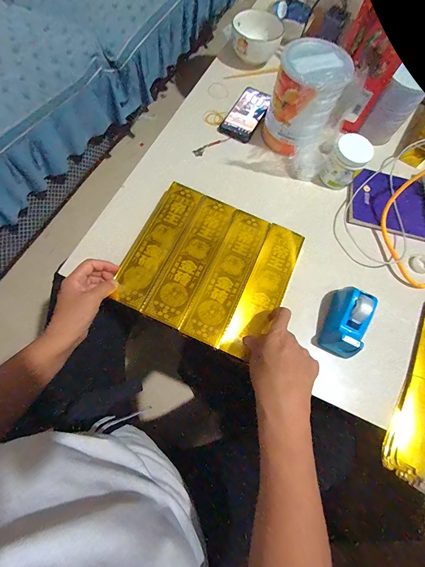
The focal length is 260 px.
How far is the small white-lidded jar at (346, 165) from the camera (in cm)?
53.2
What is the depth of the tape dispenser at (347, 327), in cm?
43.9
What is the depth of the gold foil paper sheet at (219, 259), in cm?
45.5
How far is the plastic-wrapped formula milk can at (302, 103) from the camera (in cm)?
52.6
